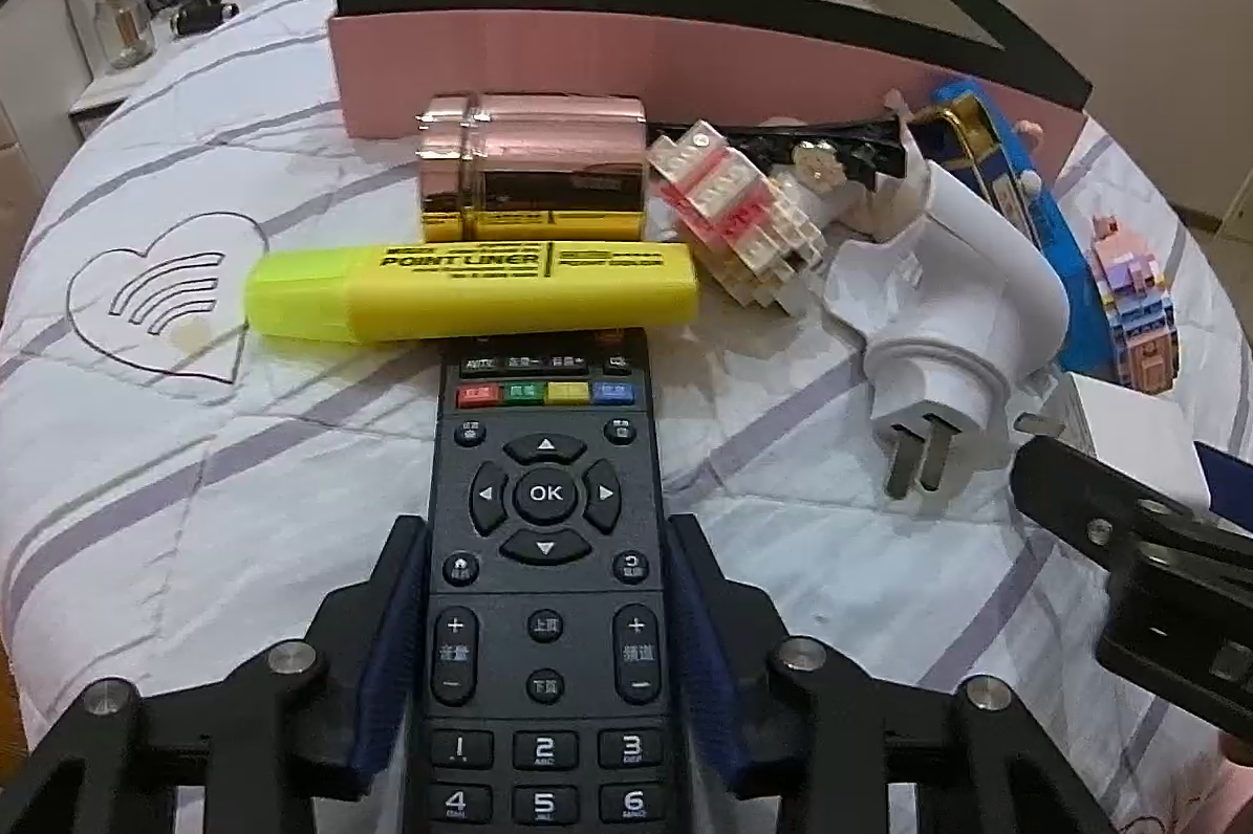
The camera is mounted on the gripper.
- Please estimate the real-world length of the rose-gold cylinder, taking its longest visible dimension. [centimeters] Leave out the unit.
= 5.1
